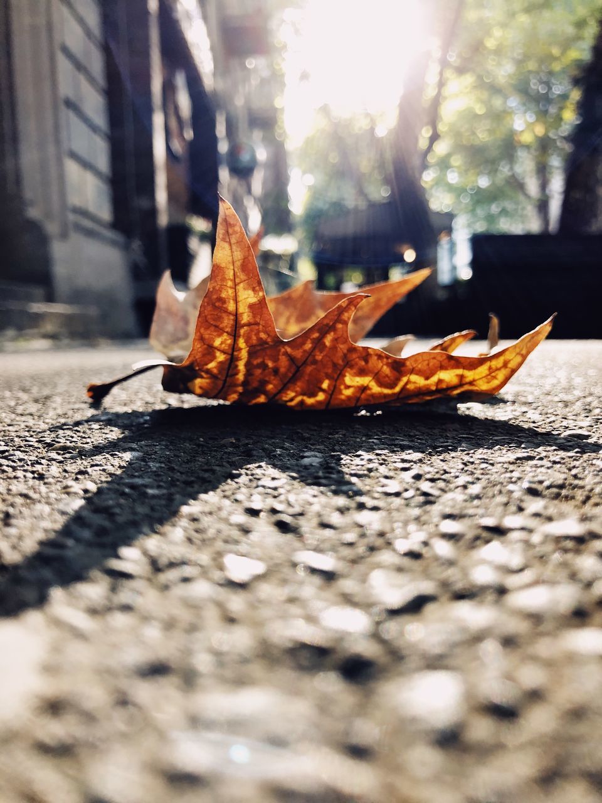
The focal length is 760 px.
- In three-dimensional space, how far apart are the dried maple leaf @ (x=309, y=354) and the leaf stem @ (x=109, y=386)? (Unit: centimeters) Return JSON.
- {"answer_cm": 7.1}
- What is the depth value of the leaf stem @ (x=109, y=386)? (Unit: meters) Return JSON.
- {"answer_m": 0.252}
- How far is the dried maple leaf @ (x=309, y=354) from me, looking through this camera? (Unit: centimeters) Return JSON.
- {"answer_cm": 22.5}
